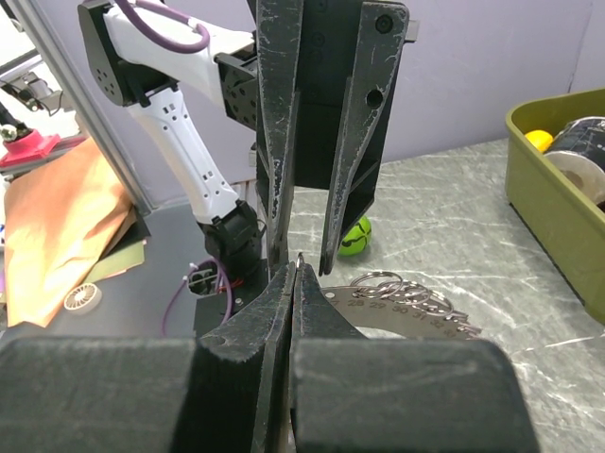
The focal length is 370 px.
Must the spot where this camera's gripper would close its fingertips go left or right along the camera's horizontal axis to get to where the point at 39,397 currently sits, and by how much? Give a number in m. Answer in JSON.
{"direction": "left", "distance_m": 0.017}

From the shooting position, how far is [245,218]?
0.596 m

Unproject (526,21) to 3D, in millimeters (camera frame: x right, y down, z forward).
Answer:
(434, -409, 737)

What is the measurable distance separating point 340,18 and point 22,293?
2.589 ft

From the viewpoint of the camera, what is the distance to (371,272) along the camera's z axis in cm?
63.2

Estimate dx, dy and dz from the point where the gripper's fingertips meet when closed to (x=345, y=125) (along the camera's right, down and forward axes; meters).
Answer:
(0.022, -0.064, 0.021)

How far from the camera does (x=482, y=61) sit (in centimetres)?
78.0

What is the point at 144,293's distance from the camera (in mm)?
686

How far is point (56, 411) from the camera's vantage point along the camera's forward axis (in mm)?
30

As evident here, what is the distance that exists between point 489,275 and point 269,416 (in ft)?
1.962

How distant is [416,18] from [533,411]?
2.238 ft

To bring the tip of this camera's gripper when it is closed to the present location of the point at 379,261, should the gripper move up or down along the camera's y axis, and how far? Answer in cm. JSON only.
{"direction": "down", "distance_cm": 4.6}

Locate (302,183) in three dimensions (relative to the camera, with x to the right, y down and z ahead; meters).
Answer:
(-0.005, -0.025, 0.227)

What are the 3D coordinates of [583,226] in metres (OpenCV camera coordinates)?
(0.341, 0.002, 0.457)

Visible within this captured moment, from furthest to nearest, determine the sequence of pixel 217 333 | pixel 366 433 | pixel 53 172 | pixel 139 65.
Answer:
pixel 53 172 > pixel 139 65 > pixel 217 333 > pixel 366 433

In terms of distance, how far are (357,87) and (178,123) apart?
1.280ft

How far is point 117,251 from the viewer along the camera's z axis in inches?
31.18

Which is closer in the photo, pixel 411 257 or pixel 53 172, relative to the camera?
pixel 411 257

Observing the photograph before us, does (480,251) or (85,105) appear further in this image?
(85,105)

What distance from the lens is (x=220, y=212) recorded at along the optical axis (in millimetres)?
568

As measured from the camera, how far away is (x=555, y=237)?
0.542 meters

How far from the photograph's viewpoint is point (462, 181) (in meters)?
0.769

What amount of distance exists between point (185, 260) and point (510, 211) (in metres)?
0.625

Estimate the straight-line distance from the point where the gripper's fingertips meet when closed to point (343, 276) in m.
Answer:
0.496

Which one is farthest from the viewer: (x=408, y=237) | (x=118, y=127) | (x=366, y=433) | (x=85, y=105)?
(x=118, y=127)

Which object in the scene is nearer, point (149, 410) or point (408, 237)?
point (149, 410)

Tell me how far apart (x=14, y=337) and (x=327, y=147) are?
74.4 centimetres
